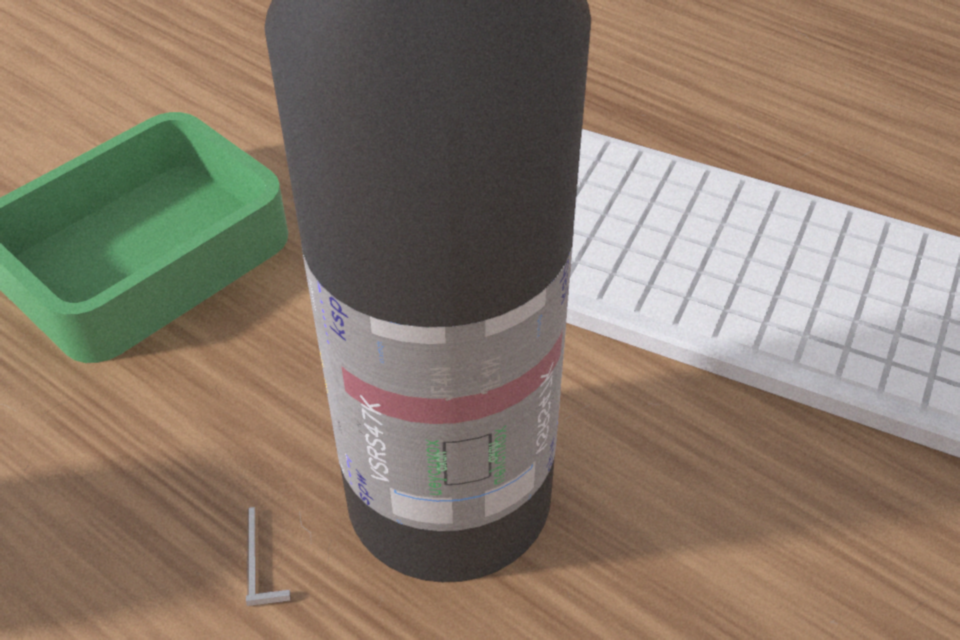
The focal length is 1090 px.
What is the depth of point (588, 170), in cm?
58.3
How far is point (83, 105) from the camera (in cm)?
64.8
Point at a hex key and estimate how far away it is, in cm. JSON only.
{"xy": [254, 568], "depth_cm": 43.7}
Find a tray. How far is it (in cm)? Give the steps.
Location: (133, 226)
Edges: (16, 304), (248, 155)
Apparent size = sqrt((248 - 16)^2 + (304 - 155)^2) = 276 px
Actual size: about 13.5 cm
Distance from the camera = focal length * actual size / apparent size = 1090 * 13.5 / 276 = 53.3 cm
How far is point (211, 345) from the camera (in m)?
0.521
